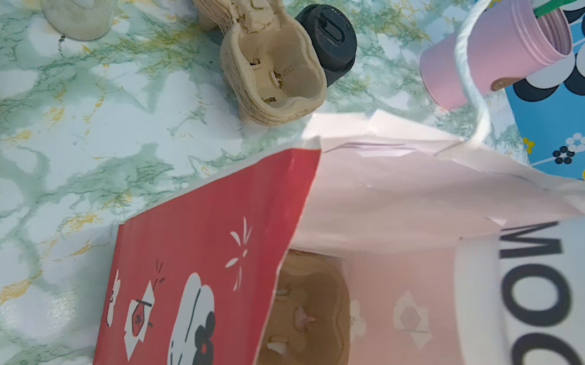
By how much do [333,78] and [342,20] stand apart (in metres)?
0.067

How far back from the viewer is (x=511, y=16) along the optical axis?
54.9cm

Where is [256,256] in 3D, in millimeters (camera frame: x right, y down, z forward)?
(-9, 17, 91)

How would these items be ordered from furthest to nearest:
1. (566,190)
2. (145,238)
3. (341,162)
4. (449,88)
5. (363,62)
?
1. (449,88)
2. (363,62)
3. (145,238)
4. (566,190)
5. (341,162)

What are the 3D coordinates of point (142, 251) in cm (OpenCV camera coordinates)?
(-8.5, 3.6, 20.0)

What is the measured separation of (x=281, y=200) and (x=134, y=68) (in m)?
0.322

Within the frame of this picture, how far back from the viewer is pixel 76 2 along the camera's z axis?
28.7 cm

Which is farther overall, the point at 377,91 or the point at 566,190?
the point at 377,91

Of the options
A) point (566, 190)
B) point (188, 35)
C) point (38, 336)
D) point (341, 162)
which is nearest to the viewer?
point (341, 162)

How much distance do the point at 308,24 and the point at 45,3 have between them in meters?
0.275

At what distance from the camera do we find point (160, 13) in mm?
387

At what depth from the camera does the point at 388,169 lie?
0.141 meters

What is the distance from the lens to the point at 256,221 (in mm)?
97

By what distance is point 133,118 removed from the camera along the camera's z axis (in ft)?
1.118

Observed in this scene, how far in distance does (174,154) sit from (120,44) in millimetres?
117

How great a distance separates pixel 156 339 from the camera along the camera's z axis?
141 mm

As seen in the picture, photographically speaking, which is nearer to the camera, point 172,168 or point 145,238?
point 145,238

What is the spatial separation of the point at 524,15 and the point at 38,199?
23.63 inches

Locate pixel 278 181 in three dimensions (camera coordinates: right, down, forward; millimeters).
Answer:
(-4, 0, 97)

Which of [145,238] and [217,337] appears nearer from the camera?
[217,337]

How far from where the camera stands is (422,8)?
701 millimetres

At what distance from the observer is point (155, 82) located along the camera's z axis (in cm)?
36.4

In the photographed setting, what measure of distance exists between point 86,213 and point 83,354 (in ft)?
0.352
